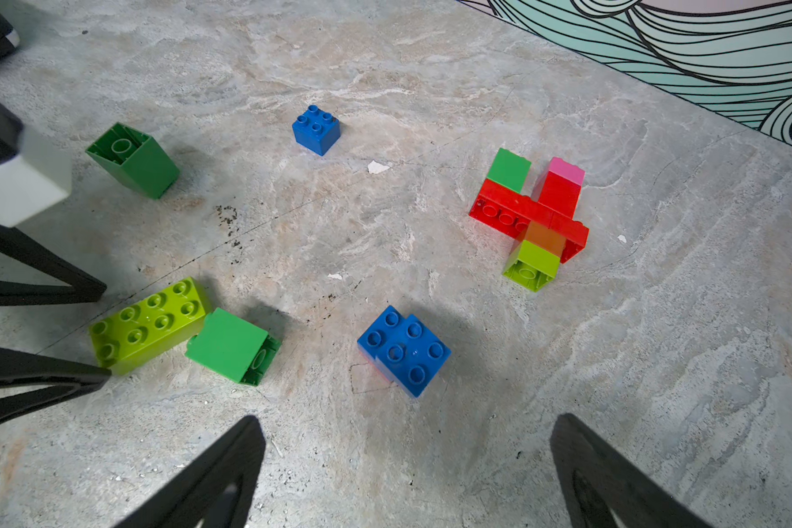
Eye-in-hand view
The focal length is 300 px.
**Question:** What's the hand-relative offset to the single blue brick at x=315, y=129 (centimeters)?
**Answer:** 8.3 cm to the left; 6.7 cm up; 23.8 cm forward

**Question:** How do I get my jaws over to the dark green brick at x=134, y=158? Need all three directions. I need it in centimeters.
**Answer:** 20.6 cm to the left; 5.3 cm up; 17.2 cm forward

